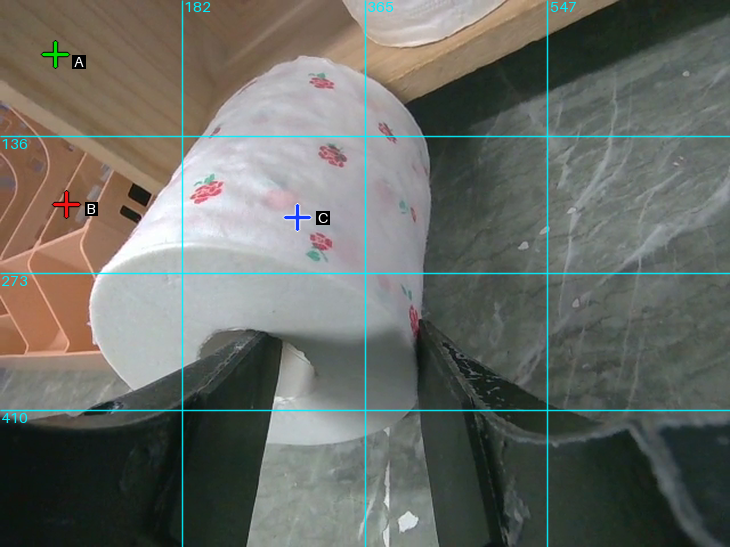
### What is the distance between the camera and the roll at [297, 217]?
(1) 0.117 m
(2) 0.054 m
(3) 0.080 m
1

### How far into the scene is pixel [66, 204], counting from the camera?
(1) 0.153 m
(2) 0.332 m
2

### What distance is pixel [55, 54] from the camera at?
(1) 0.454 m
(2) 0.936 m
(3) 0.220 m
3

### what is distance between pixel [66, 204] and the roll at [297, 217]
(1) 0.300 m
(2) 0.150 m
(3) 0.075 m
1

